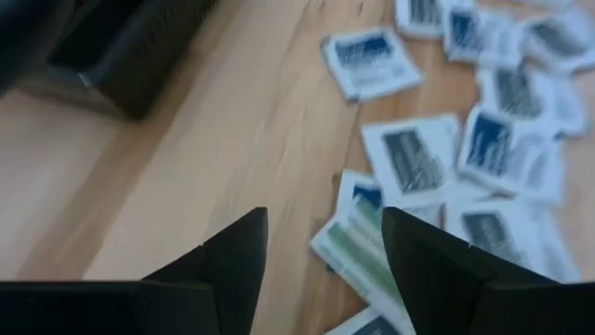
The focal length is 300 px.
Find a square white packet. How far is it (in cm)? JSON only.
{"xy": [484, 37], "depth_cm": 19.3}
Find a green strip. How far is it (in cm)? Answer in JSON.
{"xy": [378, 274], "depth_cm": 13.2}
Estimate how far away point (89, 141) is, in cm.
16.2
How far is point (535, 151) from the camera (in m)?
0.158
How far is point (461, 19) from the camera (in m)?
0.200
